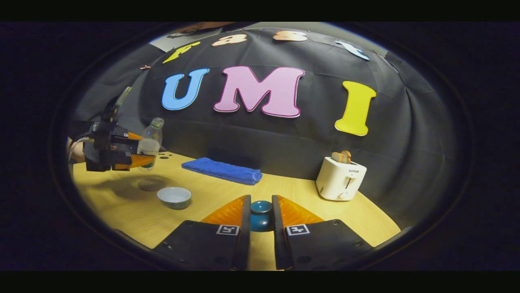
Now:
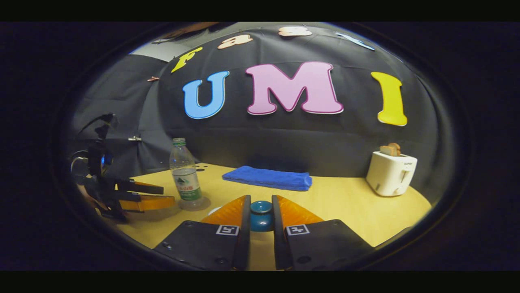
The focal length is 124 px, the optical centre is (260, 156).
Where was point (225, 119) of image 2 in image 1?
[193, 112]
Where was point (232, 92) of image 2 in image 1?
[206, 88]
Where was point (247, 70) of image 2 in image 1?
[224, 70]
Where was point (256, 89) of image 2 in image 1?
[226, 88]
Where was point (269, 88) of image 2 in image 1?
[237, 89]
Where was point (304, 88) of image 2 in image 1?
[269, 91]
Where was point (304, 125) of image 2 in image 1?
[260, 125]
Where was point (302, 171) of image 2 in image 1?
[255, 168]
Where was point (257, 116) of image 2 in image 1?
[221, 113]
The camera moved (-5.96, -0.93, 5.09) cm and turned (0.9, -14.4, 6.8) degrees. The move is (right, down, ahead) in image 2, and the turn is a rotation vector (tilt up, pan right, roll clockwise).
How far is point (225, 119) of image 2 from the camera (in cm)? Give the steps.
In image 1: (193, 112)
Lens distortion: too large to triangulate
Depth ≈ 52.2 cm
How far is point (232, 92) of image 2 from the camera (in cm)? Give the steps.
In image 1: (206, 88)
Lens distortion: too large to triangulate
Depth ≈ 45.8 cm
